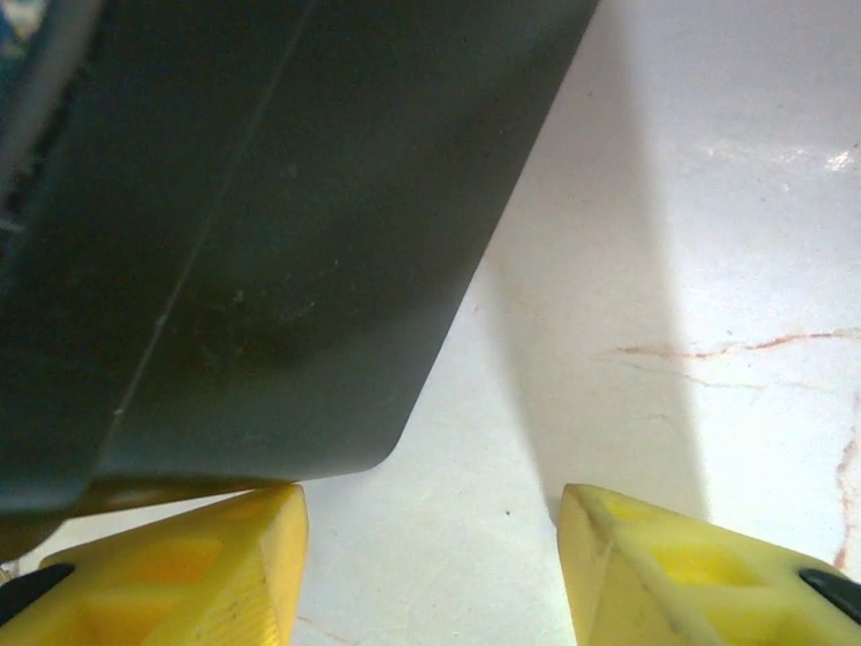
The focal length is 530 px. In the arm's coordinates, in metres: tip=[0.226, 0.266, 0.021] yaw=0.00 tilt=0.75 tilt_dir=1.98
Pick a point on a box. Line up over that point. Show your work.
Box: at (269, 229)
Spot straight below the gripper: (453, 505)
Error right in the picture ~ -0.002 m
Error up in the picture ~ 0.035 m
Picture right, in the arm's axes = (cos(yaw), sin(yaw)) = (cos(0.00), sin(0.00)) = (1.000, 0.000)
Picture up, in the arm's axes = (-sin(yaw), cos(yaw)) = (0.000, 1.000)
Move = error right * picture right + error up * picture up = -0.002 * (1.000, 0.000) + 0.035 * (0.000, 1.000) = (-0.002, 0.035) m
Target = tip + move = (0.226, 0.266) + (-0.002, 0.035) = (0.224, 0.301) m
Distance to move = sqrt((-0.002)**2 + 0.035**2) = 0.035 m
Lined up before moving (within 0.02 m)? 0.035 >= 0.02, so no
